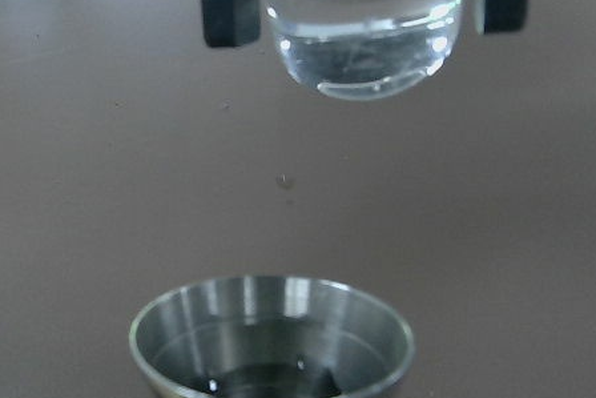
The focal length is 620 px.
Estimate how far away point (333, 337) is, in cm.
12.1
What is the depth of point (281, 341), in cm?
12.5
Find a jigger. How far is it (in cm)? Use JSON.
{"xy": [274, 373], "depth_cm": 12.4}
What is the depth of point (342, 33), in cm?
12.0
